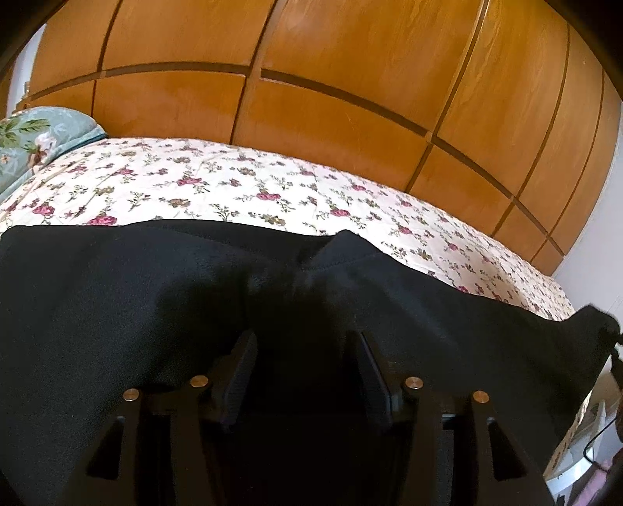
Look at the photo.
Of the point at (208, 164) and the point at (245, 448), the one in front from the camera's view is the point at (245, 448).
Of the point at (453, 202) and the point at (363, 273), the one in front from the camera's view is the point at (363, 273).
Of the point at (208, 332) and the point at (446, 176), the one in front from the camera's view is the point at (208, 332).
The point at (312, 371) and the point at (453, 202) are 23.7 in apart.
As far as I can tell, the point at (312, 371) is 4.2 in from the camera.
The actual distance between the point at (245, 448) and the point at (446, 176) is close to 24.1 in.
